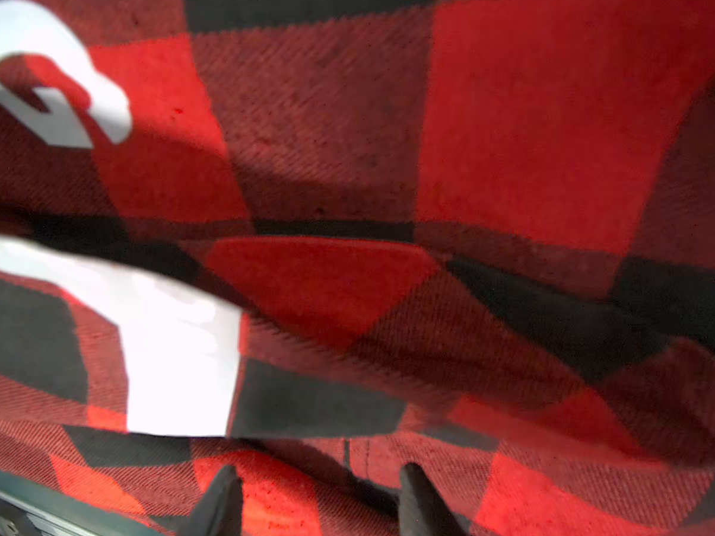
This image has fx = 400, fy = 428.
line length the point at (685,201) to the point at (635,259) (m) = 0.011
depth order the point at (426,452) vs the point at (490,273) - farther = point at (426,452)
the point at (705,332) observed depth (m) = 0.076
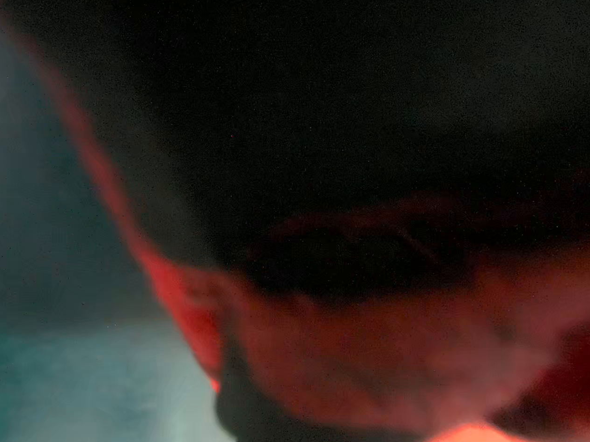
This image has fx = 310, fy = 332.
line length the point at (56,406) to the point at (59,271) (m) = 0.062
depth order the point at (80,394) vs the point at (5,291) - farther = point at (80,394)
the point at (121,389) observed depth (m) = 0.095
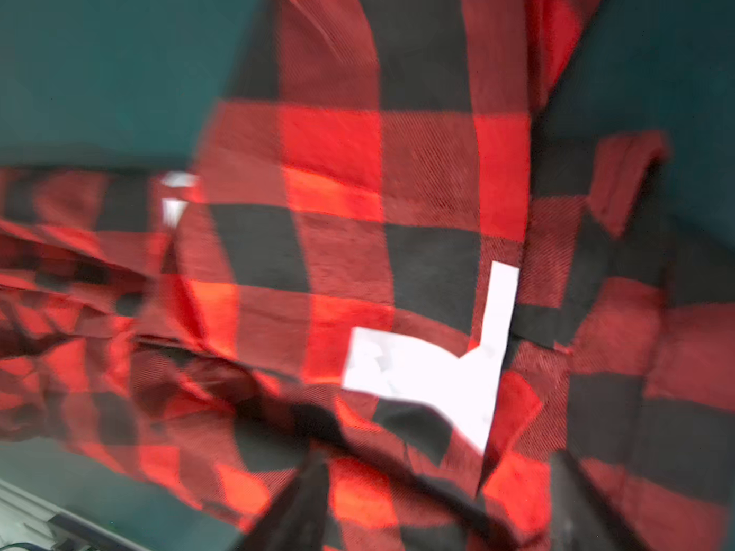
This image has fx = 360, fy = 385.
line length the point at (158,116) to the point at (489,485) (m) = 0.248
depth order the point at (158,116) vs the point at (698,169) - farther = point at (158,116)
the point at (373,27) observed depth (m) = 0.123
